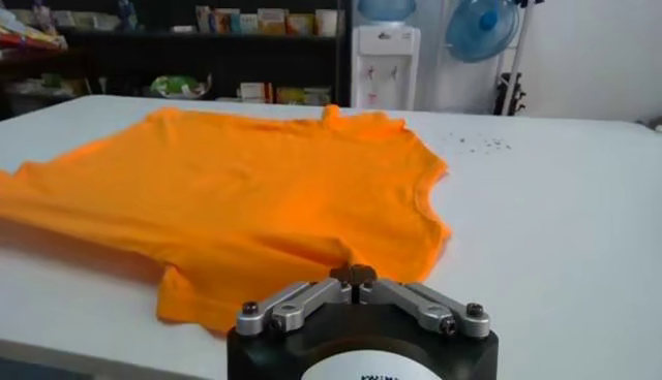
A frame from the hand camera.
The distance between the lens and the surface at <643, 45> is 5.4 ft.
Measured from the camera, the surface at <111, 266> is 1.0 ft away.
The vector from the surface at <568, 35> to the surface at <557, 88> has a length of 0.9 ft.
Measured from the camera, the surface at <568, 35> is 5.5 ft away.
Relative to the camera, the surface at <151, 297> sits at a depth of 0.9 ft.
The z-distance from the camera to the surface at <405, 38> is 4.8 ft.
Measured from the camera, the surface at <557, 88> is 6.0 ft away.
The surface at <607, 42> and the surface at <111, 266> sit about 7.3 ft from each other.
